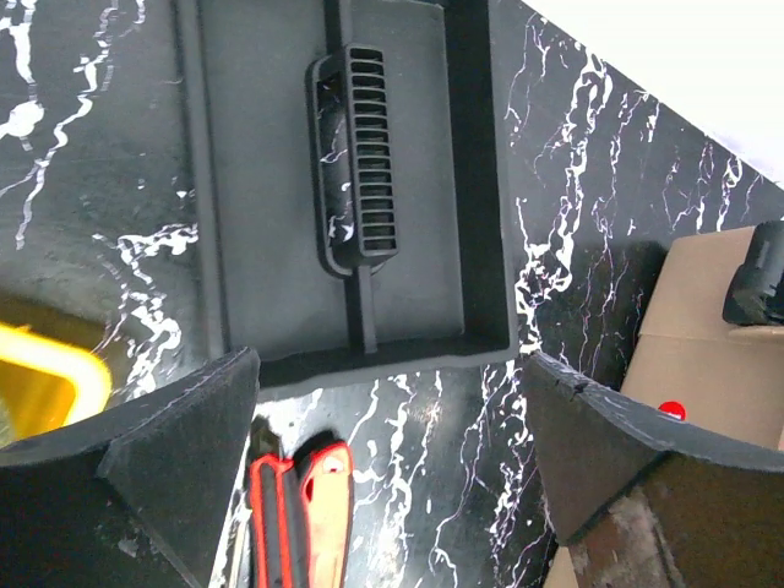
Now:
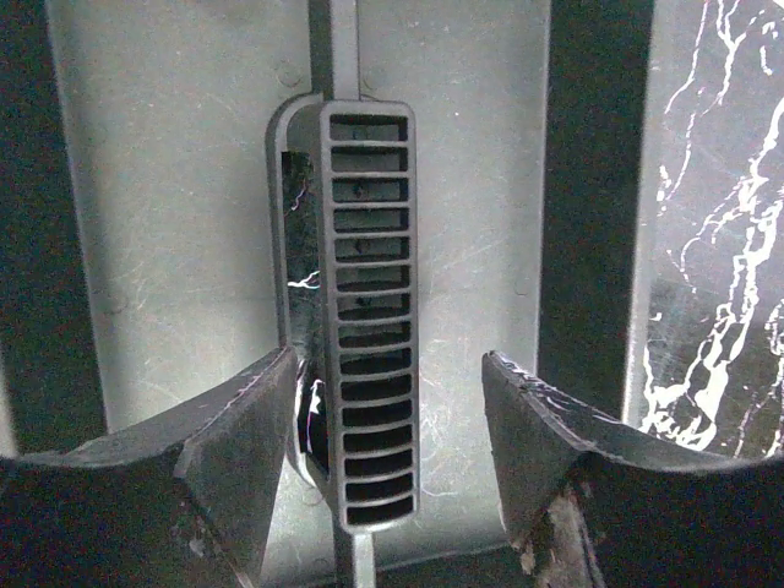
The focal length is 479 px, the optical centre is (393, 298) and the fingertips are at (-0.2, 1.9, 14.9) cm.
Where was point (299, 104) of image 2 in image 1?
[324, 59]
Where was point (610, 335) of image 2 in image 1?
[495, 193]
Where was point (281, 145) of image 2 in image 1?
[316, 78]
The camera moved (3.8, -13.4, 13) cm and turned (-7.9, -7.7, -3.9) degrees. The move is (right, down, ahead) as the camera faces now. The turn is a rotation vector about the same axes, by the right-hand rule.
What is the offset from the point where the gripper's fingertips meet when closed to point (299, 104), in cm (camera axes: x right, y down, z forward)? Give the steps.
In image 1: (324, 59)
Lens distortion: small
With the camera's turn undone = (324, 59) rotated by (7.9, 7.7, 3.9) degrees = (406, -30)
Parallax in y = -30 − 104 = -134 px
Pixels from centre = -30 − 298 = -328 px
Depth = (focal length × move down − pixels from centre × move ahead) ÷ parallax = (479 × (-13.4) − (-328) × 13) ÷ (-134) = (-6418.6 − (-4264)) ÷ (-134) = -2154.6 ÷ (-134) = 16.1 cm
Right of the camera = (x − centre x) × depth ÷ focal length = (299 − 393) × 16.1 ÷ 479 = -3.2 cm
Down from the camera = (y − centre y) × depth ÷ focal length = (104 − 298) × 16.1 ÷ 479 = -6.5 cm
From the fingertips = (right, down, depth) − fingertips = (-3.2, -6.5, 16.1) − (-0.2, 1.9, 14.9) = (-3.0, -8.4, 1.2) cm
Would the fingertips close on that exact spot? no
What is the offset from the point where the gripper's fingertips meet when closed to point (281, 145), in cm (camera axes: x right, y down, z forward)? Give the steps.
In image 1: (316, 78)
Lens distortion: small
With the camera's turn undone = (316, 78) rotated by (7.9, 7.7, 3.9) degrees = (396, -8)
Parallax in y = -8 − 145 = -153 px
Pixels from centre = -8 − 298 = -306 px
Depth = (focal length × move down − pixels from centre × move ahead) ÷ parallax = (479 × (-13.4) − (-306) × 13) ÷ (-153) = (-6418.6 − (-3978)) ÷ (-153) = -2440.6 ÷ (-153) = 16.0 cm
Right of the camera = (x − centre x) × depth ÷ focal length = (281 − 393) × 16.0 ÷ 479 = -3.7 cm
Down from the camera = (y − centre y) × depth ÷ focal length = (145 − 298) × 16.0 ÷ 479 = -5.1 cm
From the fingertips = (right, down, depth) − fingertips = (-3.7, -5.1, 16.0) − (-0.2, 1.9, 14.9) = (-3.5, -7.0, 1.1) cm
Would the fingertips close on that exact spot? no
